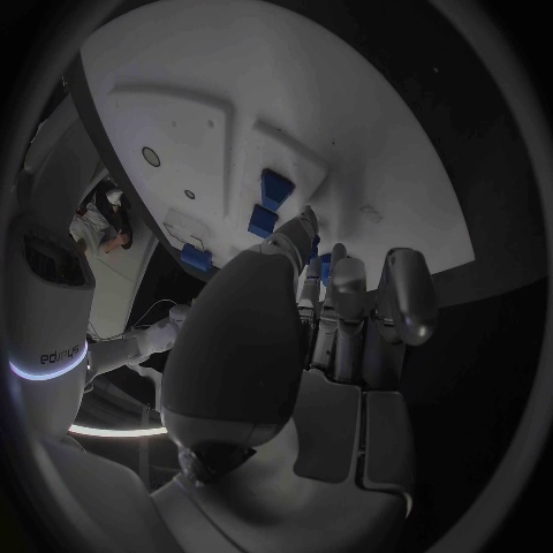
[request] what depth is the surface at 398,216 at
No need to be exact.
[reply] Around 10 centimetres.
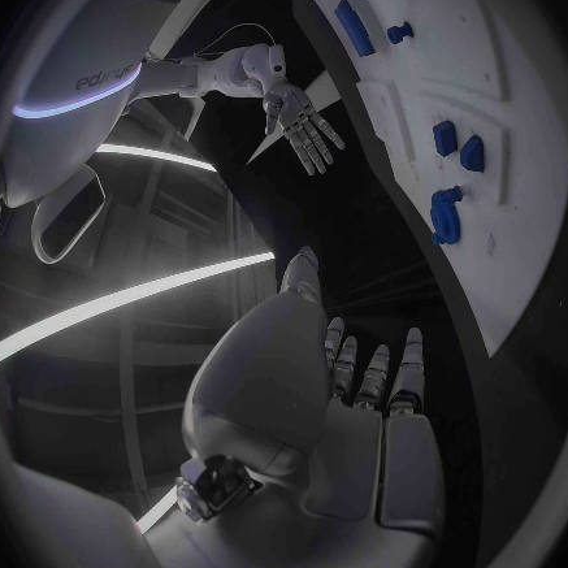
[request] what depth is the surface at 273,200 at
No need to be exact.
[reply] Around 159 centimetres.
